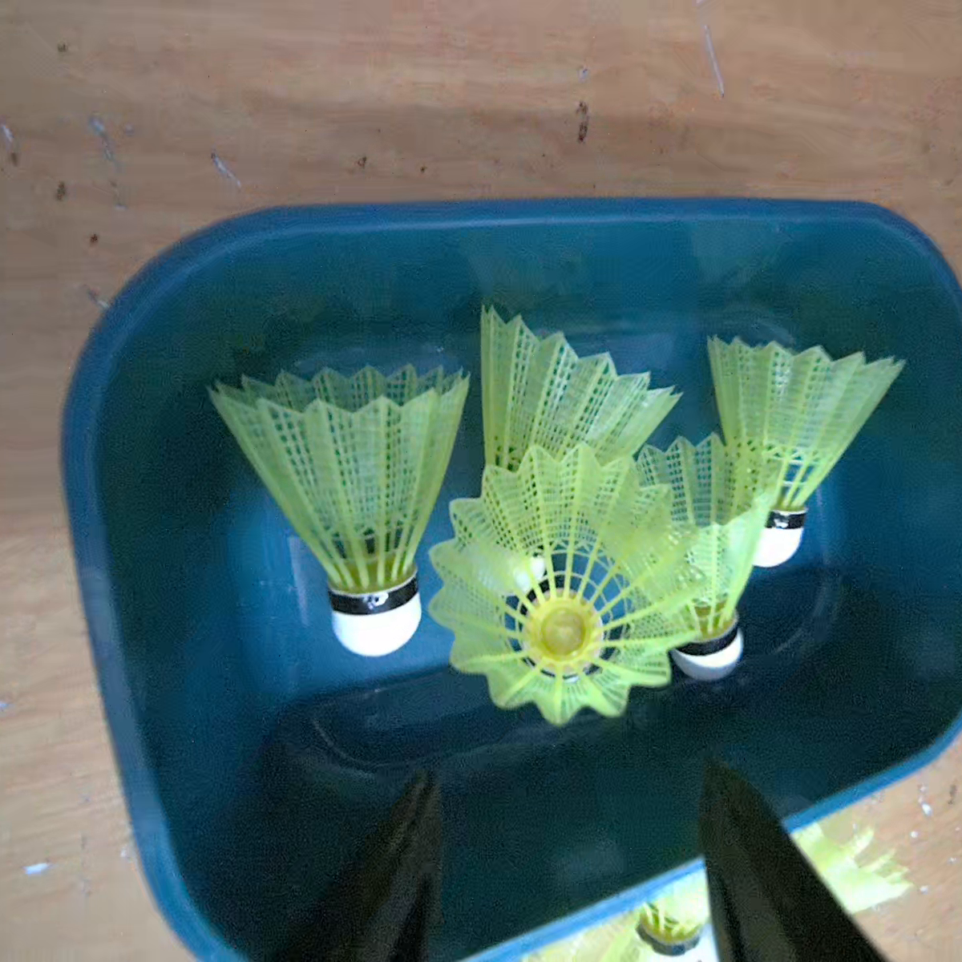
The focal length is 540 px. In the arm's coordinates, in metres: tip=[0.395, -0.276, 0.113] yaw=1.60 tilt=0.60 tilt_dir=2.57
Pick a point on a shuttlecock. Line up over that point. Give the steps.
Shuttlecock: at (344, 442)
Going straight down, the gripper lands at: (483, 682)
Offset right in the picture ≈ -0.035 m
Offset up in the picture ≈ 0.060 m
Picture right, in the arm's axes = (cos(yaw), sin(yaw)) = (cos(1.60), sin(1.60)) = (-0.029, 1.000)
Picture up, in the arm's axes = (-sin(yaw), cos(yaw)) = (-1.000, -0.029)
Move = offset right × picture right + offset up × picture up = -0.035 × (-0.029, 1.000) + 0.060 × (-1.000, -0.029) = (-0.059, -0.037) m
New position = tip + move = (0.395, -0.276) + (-0.059, -0.037) = (0.336, -0.313) m
Distance to move = √((-0.059)² + (-0.037)²) = 0.070 m
Lined up before moving (within 0.02 m)? 0.070 ≥ 0.02, so no
